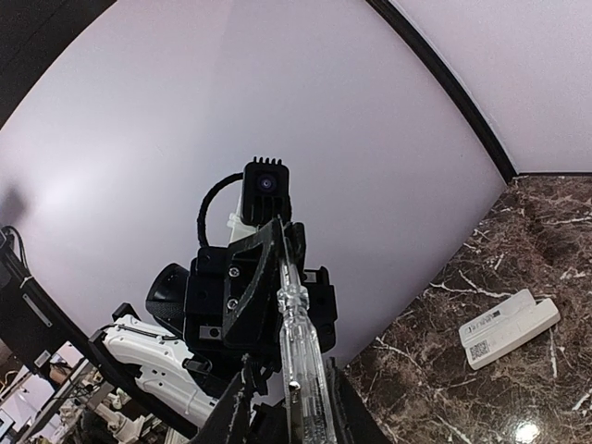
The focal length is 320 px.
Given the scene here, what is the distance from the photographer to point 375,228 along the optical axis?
0.646 metres

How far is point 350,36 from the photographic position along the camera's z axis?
1.981 ft

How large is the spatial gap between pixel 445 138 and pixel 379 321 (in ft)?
1.465

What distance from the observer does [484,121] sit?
64.1 cm

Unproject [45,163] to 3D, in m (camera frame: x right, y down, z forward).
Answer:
(-0.512, -0.126, 0.530)

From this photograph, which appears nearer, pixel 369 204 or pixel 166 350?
pixel 166 350

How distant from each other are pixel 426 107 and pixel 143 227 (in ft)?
2.169

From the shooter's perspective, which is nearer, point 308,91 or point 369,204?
point 308,91

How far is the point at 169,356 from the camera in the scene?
13.35 inches

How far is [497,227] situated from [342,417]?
664 mm

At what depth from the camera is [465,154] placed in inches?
26.34

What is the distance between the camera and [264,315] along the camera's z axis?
161 mm

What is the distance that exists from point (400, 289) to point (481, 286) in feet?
0.666

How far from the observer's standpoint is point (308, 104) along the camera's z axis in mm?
604

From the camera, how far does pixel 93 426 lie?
2335 millimetres

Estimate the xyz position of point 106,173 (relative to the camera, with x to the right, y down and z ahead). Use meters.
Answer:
(-0.358, -0.098, 0.555)

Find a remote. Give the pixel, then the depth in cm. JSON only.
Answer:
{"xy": [511, 328], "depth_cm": 35.3}
